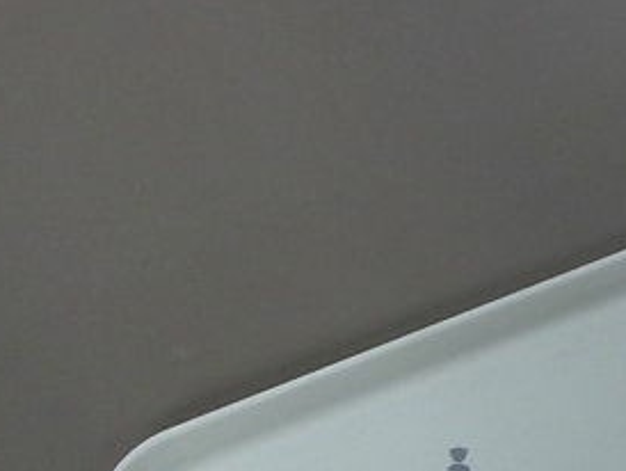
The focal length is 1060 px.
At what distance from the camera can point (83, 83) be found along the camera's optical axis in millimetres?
375

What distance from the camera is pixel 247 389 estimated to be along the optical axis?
1.126 ft

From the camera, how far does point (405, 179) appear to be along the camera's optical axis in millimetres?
353

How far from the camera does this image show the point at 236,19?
37.4cm

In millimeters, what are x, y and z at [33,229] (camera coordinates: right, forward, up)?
(-91, 364, 2)

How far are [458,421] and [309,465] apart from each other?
4.8cm

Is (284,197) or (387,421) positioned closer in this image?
(387,421)

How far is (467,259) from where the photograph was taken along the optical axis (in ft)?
1.130

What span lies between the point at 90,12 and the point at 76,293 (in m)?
0.099

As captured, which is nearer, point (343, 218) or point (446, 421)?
point (446, 421)

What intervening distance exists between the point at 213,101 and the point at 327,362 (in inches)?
3.84

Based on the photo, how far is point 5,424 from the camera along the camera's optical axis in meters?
0.349

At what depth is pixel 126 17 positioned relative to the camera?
0.379 metres

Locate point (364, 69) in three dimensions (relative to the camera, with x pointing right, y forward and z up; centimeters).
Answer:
(1.8, 36.4, 5.7)

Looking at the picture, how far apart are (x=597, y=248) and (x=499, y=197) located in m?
0.036

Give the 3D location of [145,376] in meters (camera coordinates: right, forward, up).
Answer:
(-0.053, 0.348, -0.045)

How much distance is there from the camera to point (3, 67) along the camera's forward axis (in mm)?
380

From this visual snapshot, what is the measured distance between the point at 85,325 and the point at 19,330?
0.070ft

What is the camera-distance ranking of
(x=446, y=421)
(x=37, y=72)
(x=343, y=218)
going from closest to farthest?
(x=446, y=421) → (x=343, y=218) → (x=37, y=72)

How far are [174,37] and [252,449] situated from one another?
0.143 metres

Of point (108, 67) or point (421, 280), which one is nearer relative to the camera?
point (421, 280)

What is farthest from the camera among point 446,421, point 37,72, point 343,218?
point 37,72

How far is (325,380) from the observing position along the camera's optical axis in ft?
1.108
